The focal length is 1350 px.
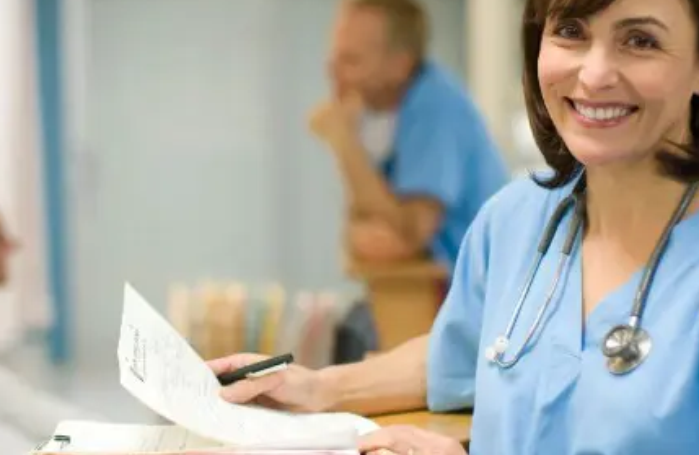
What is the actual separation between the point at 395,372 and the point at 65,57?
243 inches

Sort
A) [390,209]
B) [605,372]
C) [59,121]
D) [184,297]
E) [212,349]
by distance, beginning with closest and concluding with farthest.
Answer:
[605,372]
[390,209]
[212,349]
[184,297]
[59,121]

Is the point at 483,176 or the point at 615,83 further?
the point at 483,176

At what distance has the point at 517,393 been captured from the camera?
112cm

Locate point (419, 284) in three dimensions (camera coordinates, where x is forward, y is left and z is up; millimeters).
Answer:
(2663, -135, -111)

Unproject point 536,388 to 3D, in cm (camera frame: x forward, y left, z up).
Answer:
(110, -15, -13)

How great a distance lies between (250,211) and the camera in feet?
24.5

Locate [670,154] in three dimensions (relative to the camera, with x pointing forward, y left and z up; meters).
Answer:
(1.10, -0.25, 0.06)

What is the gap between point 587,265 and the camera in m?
1.15

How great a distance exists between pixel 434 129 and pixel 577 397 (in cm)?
175

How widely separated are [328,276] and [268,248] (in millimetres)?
365

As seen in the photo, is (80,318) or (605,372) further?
(80,318)

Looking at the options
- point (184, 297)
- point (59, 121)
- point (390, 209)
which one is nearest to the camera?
point (390, 209)

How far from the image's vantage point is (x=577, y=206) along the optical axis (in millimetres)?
1189

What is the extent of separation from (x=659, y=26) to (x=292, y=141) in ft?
21.0

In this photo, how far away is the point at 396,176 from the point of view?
110 inches

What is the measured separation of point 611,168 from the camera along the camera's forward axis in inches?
44.4

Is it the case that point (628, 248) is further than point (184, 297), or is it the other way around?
point (184, 297)

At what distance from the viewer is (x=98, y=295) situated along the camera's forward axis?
23.9 ft

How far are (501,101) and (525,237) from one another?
4.92 meters

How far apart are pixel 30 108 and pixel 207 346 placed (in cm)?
327

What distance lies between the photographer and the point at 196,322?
4.50 metres

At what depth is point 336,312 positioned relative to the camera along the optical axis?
3.48 meters
